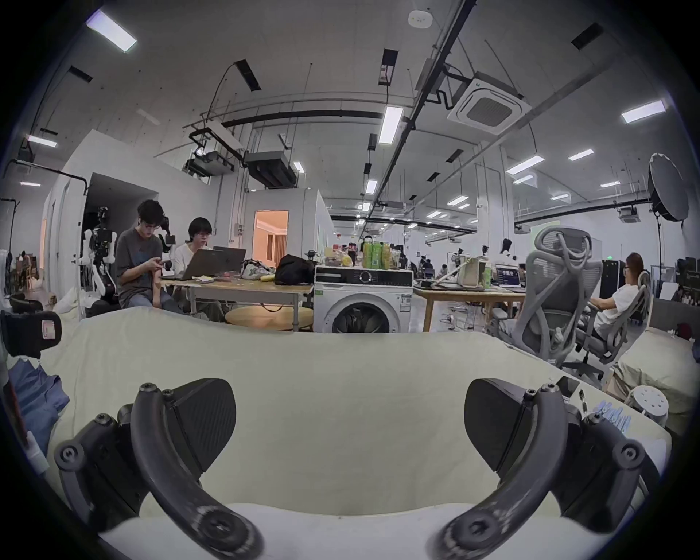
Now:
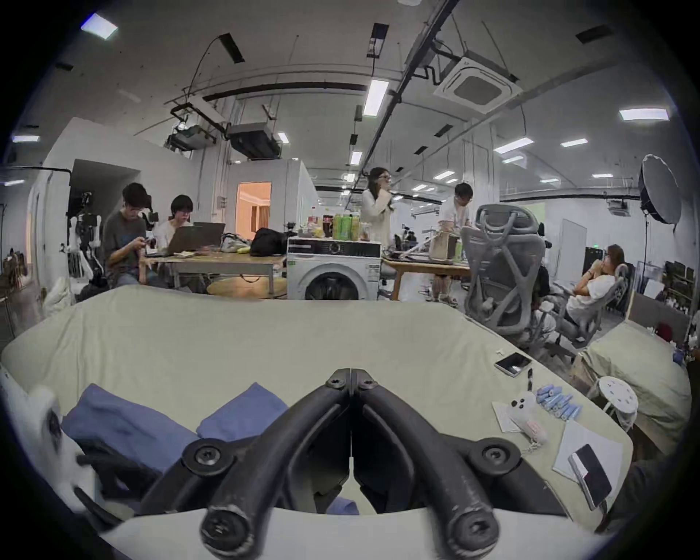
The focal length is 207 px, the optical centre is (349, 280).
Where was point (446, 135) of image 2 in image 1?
[458, 160]
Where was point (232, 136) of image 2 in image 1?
[250, 164]
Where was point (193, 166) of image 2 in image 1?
[211, 192]
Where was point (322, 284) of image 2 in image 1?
[347, 315]
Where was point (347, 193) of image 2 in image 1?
[362, 222]
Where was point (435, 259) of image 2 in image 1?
[466, 286]
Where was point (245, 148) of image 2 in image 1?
[262, 176]
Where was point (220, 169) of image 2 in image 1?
[238, 196]
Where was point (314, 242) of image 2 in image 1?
[343, 271]
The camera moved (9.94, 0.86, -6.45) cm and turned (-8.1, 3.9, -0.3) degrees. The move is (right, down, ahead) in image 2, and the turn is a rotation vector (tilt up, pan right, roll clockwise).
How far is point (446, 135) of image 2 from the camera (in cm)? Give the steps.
In image 1: (458, 160)
Lens distortion: too large to triangulate
Depth ~ 597.6 cm
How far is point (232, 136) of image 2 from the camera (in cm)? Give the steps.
In image 1: (250, 164)
Lens distortion: too large to triangulate
Depth ~ 378.3 cm
